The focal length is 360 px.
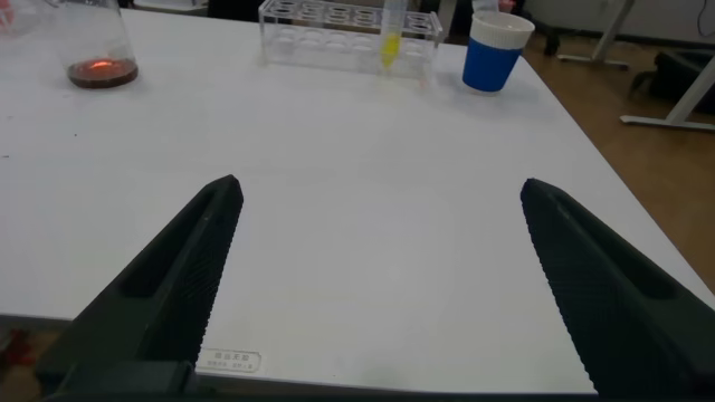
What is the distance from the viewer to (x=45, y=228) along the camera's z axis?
10.67 inches

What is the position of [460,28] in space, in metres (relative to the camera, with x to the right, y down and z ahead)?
(0.850, -1.411, 2.888)

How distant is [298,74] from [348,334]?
379 mm

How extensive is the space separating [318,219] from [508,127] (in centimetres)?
28.1

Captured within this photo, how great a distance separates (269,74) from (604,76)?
285.5 cm

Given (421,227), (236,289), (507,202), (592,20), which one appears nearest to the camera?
(236,289)

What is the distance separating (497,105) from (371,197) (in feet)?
0.866

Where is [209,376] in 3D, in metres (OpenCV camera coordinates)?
(-0.084, 0.100, 0.208)

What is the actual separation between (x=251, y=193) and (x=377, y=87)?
0.839 ft

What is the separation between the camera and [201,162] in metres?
0.344

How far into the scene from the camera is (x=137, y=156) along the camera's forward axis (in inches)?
13.47

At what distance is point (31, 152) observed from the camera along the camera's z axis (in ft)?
1.088

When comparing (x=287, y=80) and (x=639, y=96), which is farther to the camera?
(x=639, y=96)

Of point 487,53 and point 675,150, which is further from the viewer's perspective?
point 675,150

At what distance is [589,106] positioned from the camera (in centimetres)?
215.9

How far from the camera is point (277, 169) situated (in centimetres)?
34.8

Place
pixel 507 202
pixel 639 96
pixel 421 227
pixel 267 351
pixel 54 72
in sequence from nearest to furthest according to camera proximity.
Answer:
pixel 267 351 → pixel 421 227 → pixel 507 202 → pixel 54 72 → pixel 639 96

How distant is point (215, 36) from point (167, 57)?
3.84 inches

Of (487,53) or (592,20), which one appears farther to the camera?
(592,20)

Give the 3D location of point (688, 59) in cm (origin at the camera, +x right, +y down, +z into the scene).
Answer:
(204.1, -88.5, 219.5)

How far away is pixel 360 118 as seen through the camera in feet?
1.400

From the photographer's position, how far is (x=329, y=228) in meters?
0.299

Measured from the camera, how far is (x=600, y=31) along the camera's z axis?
318.3cm
